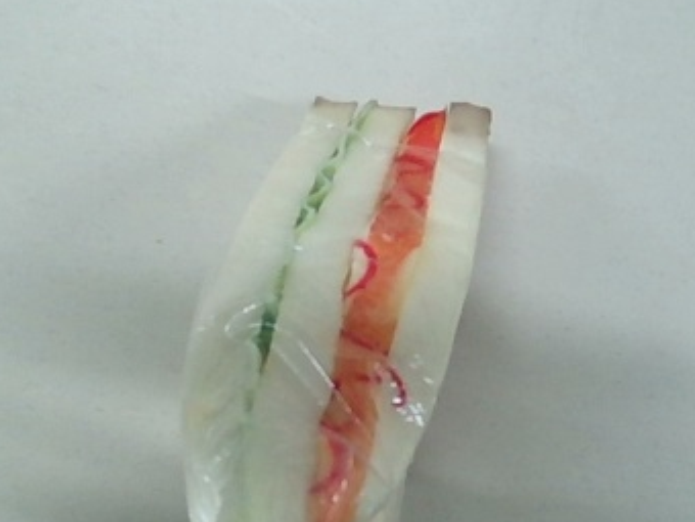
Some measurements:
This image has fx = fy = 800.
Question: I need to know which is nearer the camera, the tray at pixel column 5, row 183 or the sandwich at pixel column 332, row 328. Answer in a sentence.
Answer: Of the tray at pixel column 5, row 183 and the sandwich at pixel column 332, row 328, the camera is closer to the sandwich.

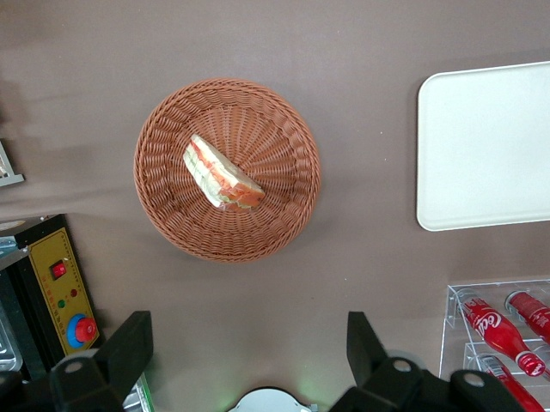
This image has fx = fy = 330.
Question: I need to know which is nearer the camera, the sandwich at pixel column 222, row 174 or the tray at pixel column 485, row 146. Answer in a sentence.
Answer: Of the sandwich at pixel column 222, row 174 and the tray at pixel column 485, row 146, the camera is closer to the sandwich.

